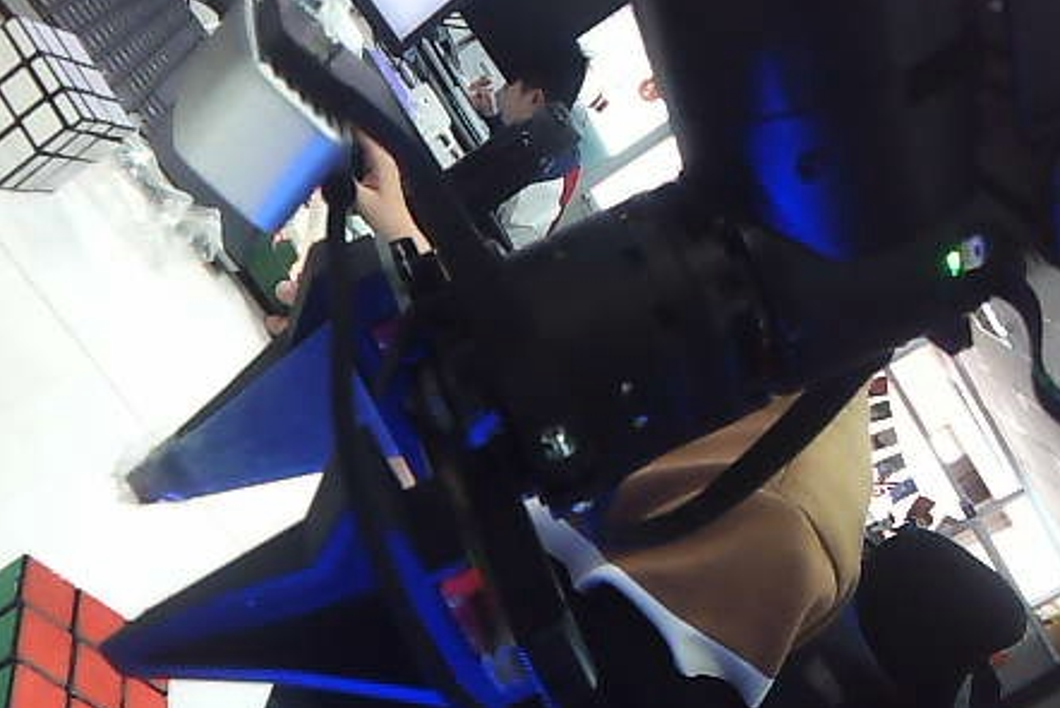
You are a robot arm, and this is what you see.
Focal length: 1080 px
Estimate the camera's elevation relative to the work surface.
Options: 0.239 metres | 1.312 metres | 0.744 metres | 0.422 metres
0.239 metres
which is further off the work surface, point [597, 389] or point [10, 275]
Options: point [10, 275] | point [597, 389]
point [597, 389]
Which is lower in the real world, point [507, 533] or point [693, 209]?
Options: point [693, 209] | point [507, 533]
point [507, 533]
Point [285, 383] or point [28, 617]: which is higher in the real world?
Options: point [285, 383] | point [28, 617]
point [285, 383]
